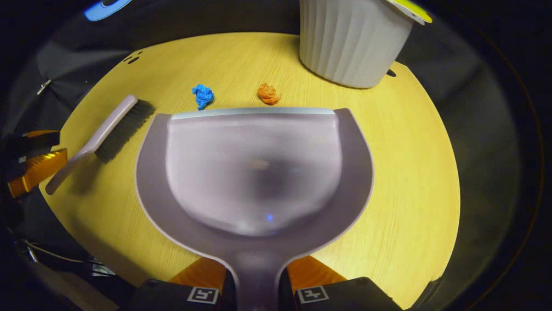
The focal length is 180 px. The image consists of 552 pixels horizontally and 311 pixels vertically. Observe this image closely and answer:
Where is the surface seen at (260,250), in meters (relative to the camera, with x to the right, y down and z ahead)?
(-0.010, 0.081, 0.114)

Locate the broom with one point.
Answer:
(106, 136)

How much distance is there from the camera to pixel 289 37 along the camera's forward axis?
38.9 centimetres

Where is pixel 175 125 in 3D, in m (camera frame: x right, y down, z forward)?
(-0.111, -0.041, 0.171)

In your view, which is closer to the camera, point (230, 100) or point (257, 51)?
point (230, 100)

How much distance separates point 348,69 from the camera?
0.237 meters

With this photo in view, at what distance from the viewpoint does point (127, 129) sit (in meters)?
0.225

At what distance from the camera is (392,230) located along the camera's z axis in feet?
0.539

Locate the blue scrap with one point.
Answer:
(202, 96)

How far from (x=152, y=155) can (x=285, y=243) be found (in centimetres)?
15.6

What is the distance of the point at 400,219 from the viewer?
6.71 inches

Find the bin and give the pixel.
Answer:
(350, 38)

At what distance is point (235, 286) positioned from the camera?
7.2cm

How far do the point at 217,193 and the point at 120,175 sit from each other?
0.180 meters

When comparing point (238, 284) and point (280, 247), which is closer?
point (238, 284)

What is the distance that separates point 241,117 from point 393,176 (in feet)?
0.687

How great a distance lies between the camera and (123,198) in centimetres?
17.0

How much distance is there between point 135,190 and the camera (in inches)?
7.02

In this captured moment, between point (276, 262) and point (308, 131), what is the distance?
142 millimetres

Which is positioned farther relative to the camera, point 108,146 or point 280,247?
point 108,146
